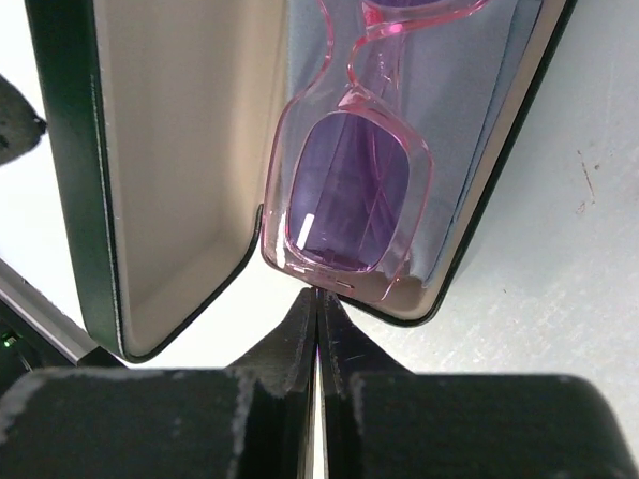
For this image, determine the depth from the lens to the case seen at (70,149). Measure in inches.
3.0 inches

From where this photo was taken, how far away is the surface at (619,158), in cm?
10.6 centimetres

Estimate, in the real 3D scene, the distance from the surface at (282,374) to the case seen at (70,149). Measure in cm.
5.7 centimetres

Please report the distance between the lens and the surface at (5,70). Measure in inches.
8.7 inches

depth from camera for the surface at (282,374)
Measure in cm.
7.5 centimetres

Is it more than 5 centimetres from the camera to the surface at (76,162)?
yes

